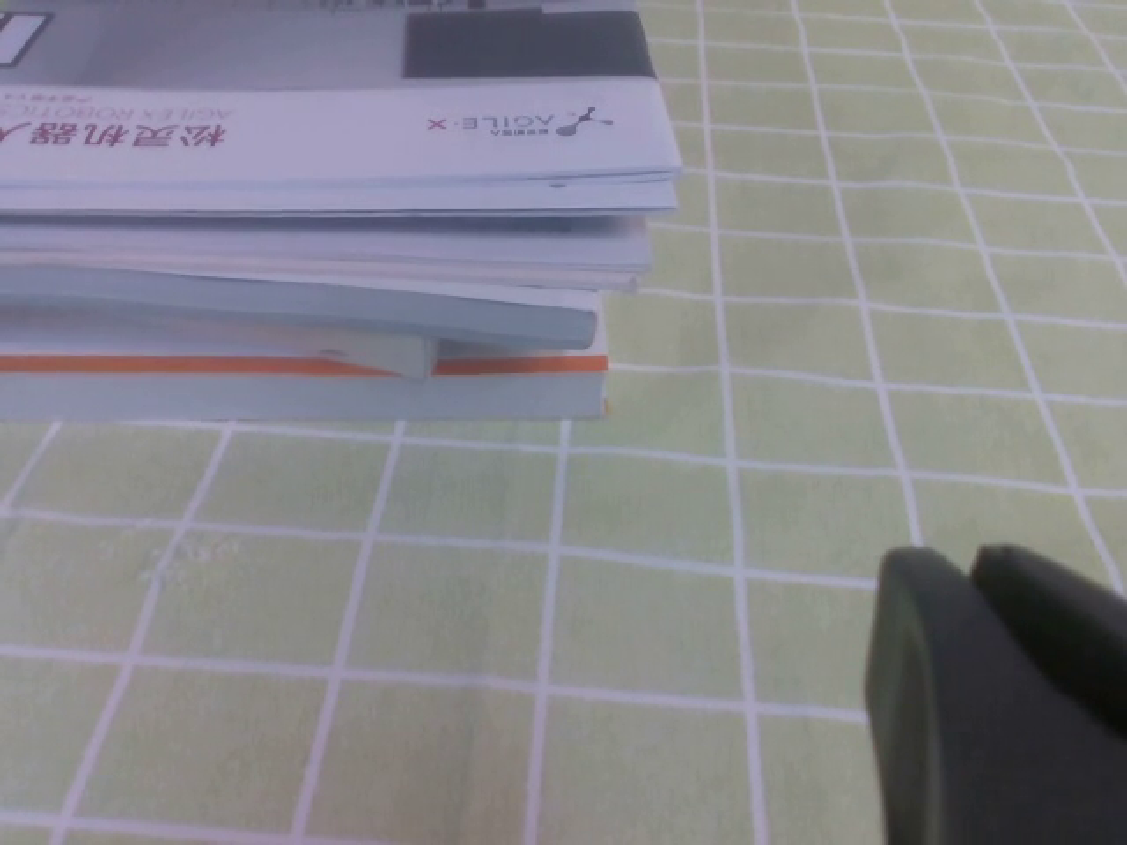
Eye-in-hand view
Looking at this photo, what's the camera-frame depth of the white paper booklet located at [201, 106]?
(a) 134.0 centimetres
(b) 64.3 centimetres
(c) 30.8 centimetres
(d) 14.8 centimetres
(c) 30.8 centimetres
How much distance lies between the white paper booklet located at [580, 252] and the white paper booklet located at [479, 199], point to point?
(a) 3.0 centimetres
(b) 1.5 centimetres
(a) 3.0 centimetres
